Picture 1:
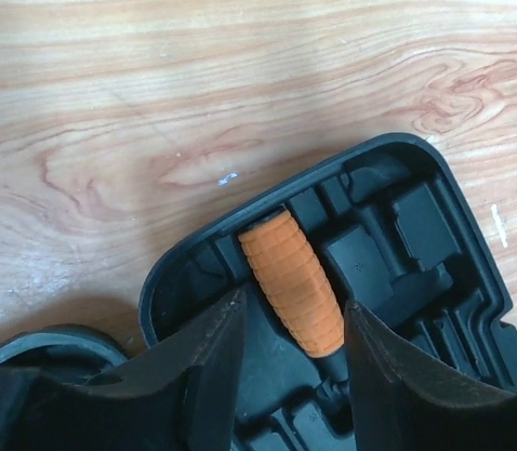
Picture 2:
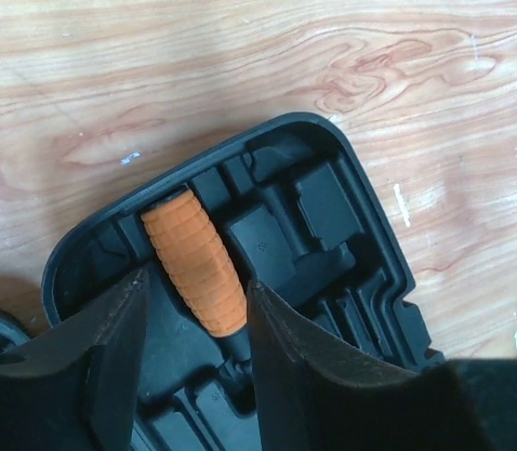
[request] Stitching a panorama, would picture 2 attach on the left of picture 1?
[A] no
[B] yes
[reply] A
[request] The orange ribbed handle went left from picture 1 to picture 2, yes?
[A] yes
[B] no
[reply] A
